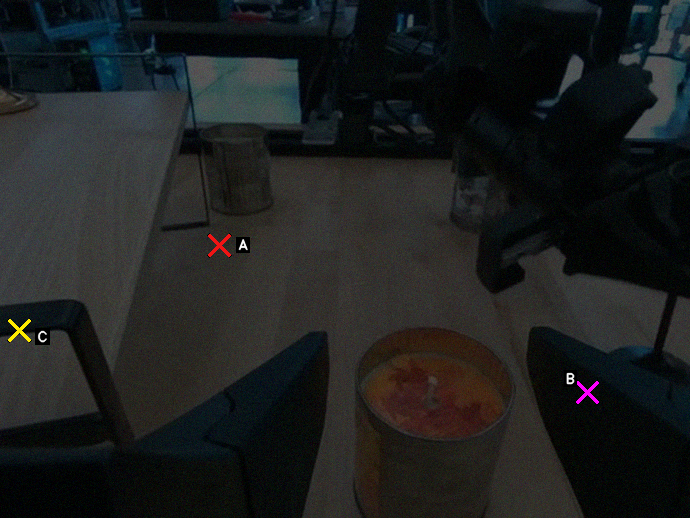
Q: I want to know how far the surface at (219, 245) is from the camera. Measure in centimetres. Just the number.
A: 50.8
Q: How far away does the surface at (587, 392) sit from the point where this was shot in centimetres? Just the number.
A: 7.7
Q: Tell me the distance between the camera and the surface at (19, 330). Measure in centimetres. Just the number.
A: 11.5
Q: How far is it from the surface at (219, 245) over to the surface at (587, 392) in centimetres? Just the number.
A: 46.6
